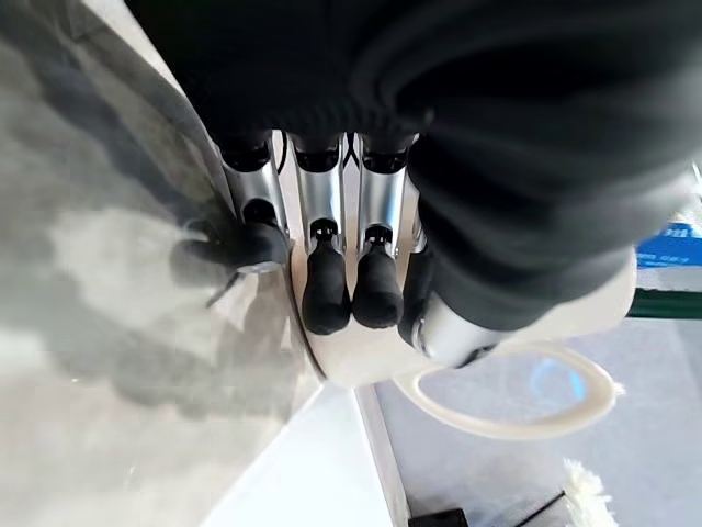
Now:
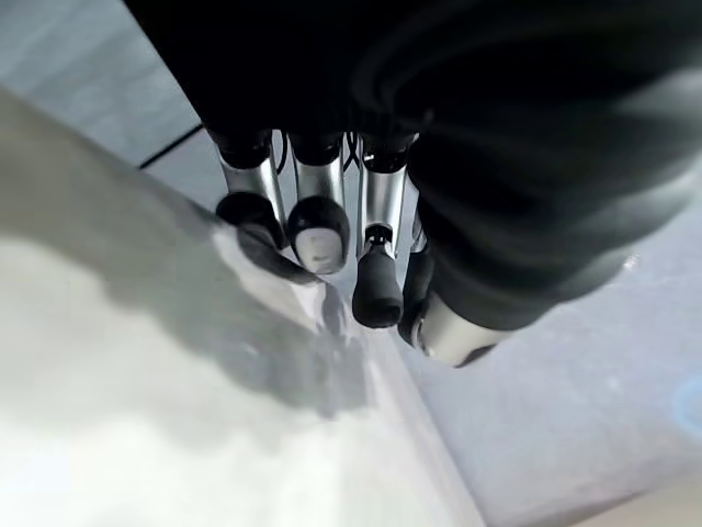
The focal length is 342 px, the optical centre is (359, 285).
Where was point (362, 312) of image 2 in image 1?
on the gripper
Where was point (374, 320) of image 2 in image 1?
on the gripper
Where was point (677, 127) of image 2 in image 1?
on the gripper
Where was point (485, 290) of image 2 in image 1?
on the gripper
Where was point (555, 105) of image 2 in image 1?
on the gripper
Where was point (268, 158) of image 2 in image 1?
on the gripper
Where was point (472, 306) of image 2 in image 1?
on the gripper
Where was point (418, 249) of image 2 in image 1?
on the gripper
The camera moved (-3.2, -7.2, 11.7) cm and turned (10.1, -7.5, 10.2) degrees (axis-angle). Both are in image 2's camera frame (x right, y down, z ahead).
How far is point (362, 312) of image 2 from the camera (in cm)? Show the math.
In image 1: it moves with the camera, so can't triangulate
Estimated depth ≈ 10.8 cm
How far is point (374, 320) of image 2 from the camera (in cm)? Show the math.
In image 1: it moves with the camera, so can't triangulate
Estimated depth ≈ 10.8 cm
